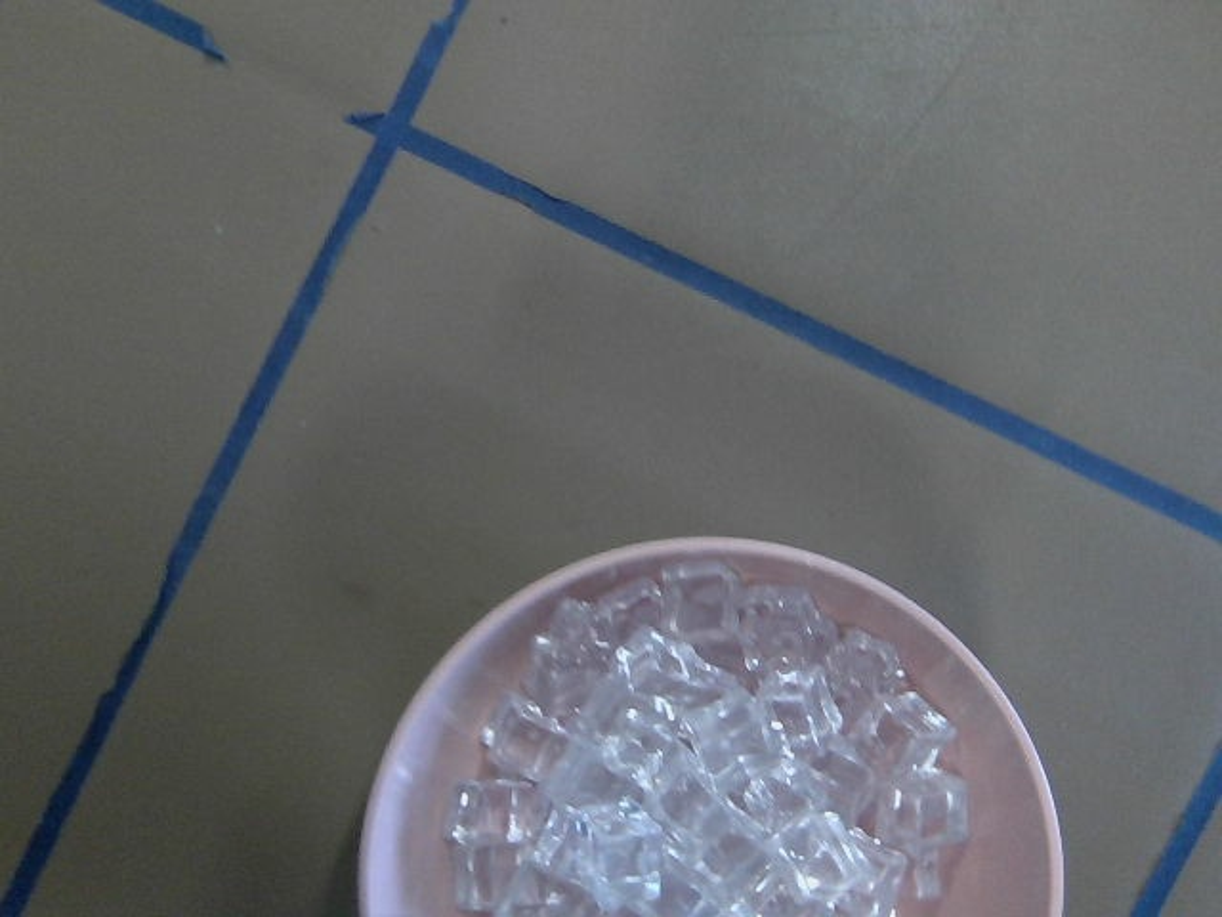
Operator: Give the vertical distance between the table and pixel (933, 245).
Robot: 0.0 cm
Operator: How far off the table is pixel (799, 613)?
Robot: 4.7 cm
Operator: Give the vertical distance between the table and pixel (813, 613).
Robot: 4.6 cm
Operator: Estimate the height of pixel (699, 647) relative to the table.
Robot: 4.9 cm
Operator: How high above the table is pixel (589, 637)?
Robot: 4.8 cm
